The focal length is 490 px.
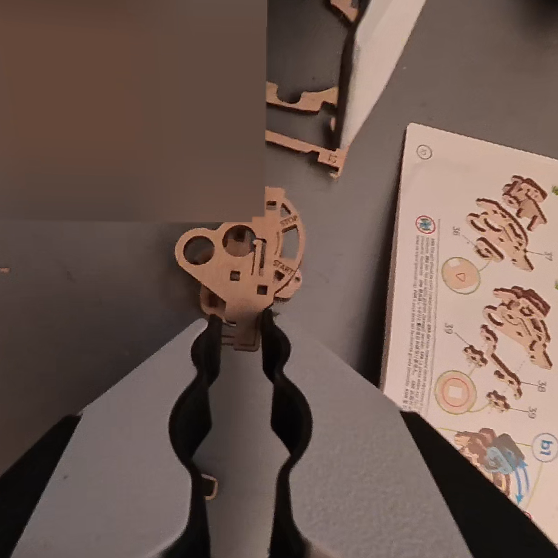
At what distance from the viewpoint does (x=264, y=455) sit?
0.164 m

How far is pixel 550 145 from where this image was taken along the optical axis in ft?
0.729

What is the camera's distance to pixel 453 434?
16.2 cm

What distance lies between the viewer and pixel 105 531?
65 millimetres

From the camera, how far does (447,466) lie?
0.081 metres

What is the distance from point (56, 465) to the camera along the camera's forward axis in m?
0.077

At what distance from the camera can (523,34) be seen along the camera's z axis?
0.236 meters
